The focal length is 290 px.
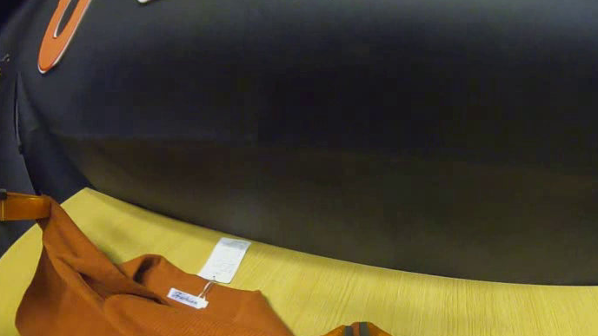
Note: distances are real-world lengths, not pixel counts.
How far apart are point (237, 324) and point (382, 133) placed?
0.779ft

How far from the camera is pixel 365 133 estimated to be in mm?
200

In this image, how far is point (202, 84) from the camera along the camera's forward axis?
0.226m

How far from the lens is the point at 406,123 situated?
18.3cm

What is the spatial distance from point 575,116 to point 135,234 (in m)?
0.581

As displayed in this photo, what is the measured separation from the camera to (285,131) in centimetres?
22.5

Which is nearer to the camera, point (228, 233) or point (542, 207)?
point (542, 207)

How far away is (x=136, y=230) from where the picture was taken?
1.372 ft

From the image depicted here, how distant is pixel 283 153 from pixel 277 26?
0.393 ft

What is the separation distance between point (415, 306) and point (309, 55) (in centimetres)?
29.1

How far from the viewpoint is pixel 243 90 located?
0.706 feet

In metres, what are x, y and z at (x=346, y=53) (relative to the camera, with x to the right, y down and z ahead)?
(0.027, -0.088, 0.171)

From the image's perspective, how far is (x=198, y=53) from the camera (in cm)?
21.0

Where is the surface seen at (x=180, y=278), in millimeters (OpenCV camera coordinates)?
(-159, 149, 306)

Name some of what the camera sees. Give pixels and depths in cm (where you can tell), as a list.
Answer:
- table (495, 318): 20.2 cm
- garment (147, 335)

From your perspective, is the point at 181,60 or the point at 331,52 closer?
the point at 331,52

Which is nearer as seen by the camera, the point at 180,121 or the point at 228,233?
the point at 180,121

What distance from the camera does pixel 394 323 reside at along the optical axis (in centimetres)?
22.9
